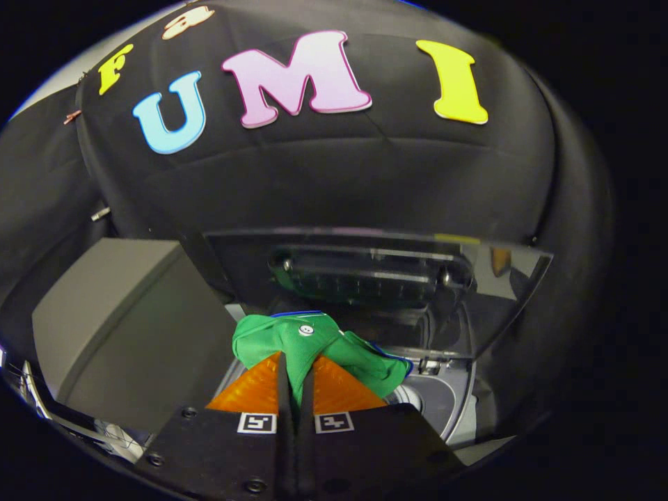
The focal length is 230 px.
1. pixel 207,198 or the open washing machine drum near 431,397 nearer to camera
the open washing machine drum near 431,397
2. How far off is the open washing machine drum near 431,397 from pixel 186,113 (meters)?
approx. 1.126 meters
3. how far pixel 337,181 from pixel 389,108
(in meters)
approx. 0.319 meters
